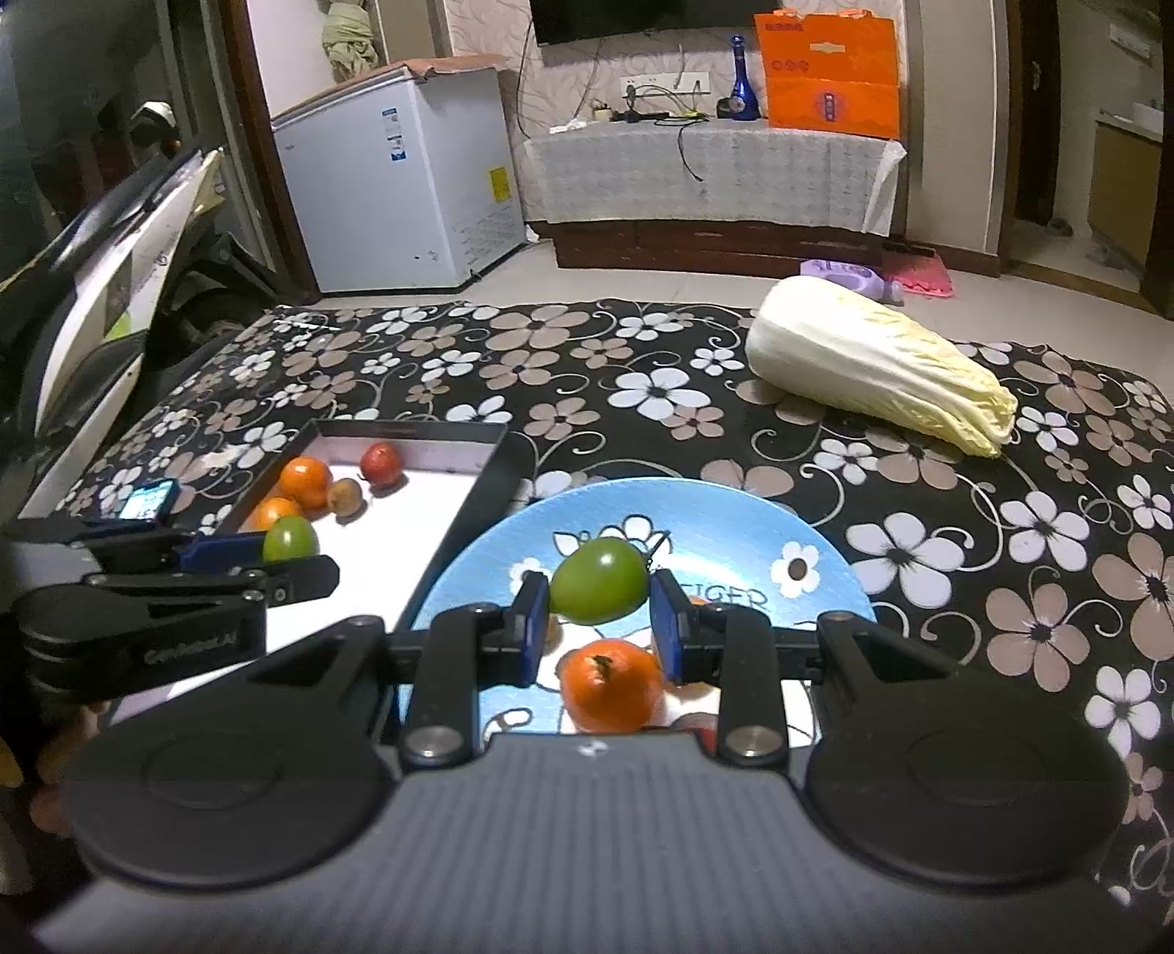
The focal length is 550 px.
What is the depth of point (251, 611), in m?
0.142
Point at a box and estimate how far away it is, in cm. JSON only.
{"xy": [829, 67], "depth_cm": 115.3}
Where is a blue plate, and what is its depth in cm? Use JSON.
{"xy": [731, 548], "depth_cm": 27.1}
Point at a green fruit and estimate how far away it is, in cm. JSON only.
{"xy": [601, 584], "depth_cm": 14.0}
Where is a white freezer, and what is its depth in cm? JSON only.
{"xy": [401, 183], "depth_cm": 167.6}
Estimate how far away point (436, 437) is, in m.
0.357
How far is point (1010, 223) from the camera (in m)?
1.484
